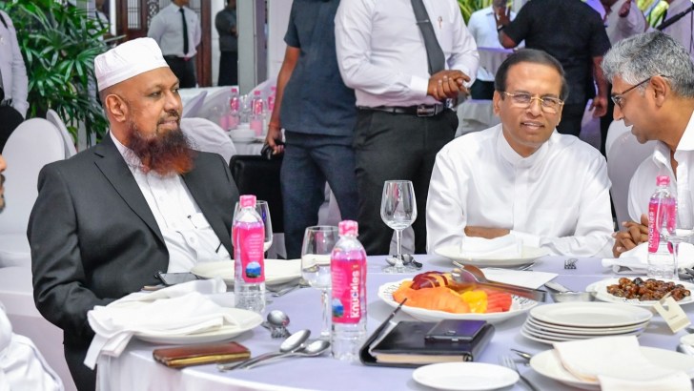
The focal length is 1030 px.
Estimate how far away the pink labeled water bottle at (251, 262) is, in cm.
220.1
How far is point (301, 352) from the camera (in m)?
1.858
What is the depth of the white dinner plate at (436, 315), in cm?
207.0
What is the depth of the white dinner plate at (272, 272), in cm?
254.7
